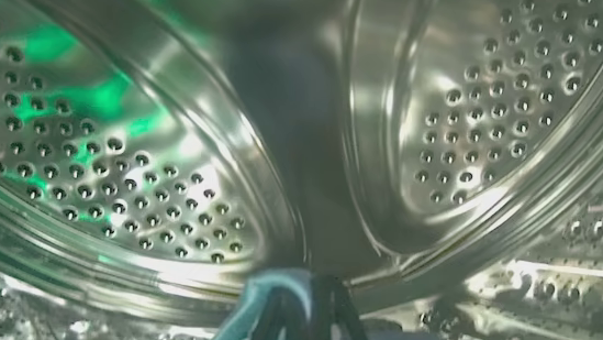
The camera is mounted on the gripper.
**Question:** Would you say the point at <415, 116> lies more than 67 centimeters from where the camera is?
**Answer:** no

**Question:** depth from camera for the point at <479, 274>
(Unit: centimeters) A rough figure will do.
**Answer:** Looks like 32 centimeters.

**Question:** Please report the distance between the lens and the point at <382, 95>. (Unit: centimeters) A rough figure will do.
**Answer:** About 28 centimeters from the camera.

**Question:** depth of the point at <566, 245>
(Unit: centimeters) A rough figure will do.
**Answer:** The point at <566, 245> sits about 29 centimeters away.

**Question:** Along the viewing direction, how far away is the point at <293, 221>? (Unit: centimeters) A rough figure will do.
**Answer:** About 31 centimeters from the camera.

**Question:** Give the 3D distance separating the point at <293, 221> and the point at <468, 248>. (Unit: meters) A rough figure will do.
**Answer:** About 0.10 meters apart.

